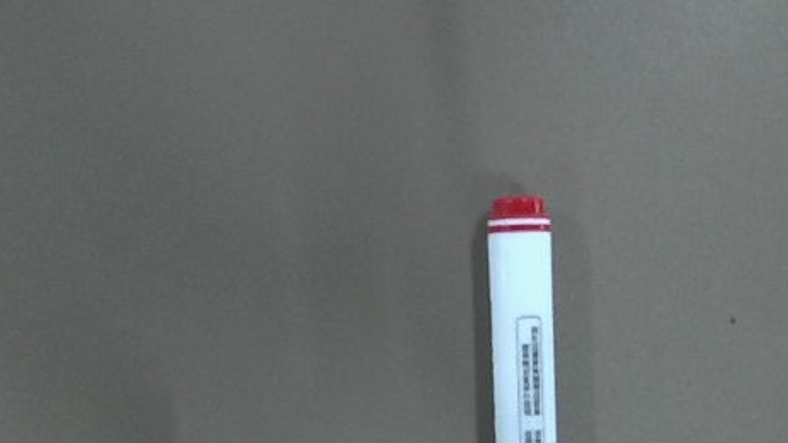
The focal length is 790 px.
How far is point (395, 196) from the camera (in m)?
0.20
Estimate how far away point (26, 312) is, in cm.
19.7
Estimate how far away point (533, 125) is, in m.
0.21
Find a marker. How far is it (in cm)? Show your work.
Position in the image: (518, 227)
Endpoints: (495, 433), (555, 432)
Apparent span = √((555 - 495)² + (433 - 432)²) = 60 px
True span ≈ 1.5 cm
Distance from the camera = focal length · true span / apparent span = 790 · 1.5 / 60 = 19.8 cm
